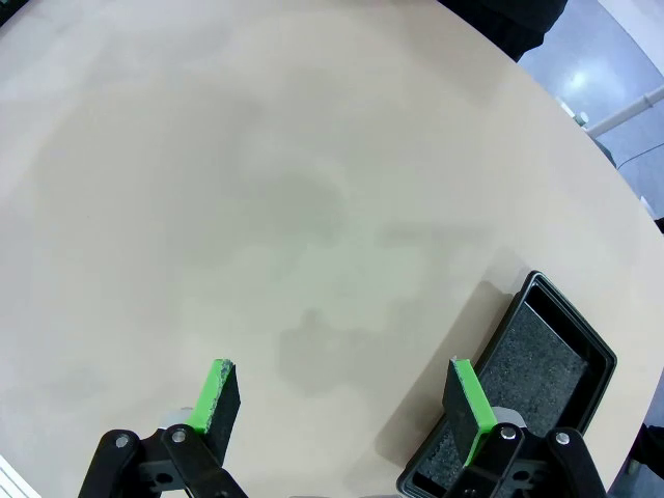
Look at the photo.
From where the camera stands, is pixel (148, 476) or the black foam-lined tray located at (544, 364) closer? pixel (148, 476)
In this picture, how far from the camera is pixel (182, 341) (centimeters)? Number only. 23.2
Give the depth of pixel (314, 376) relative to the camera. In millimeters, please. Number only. 244
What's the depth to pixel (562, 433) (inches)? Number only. 3.4
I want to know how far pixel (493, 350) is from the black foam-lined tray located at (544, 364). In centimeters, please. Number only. 7.1
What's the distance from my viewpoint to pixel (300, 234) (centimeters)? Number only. 25.6
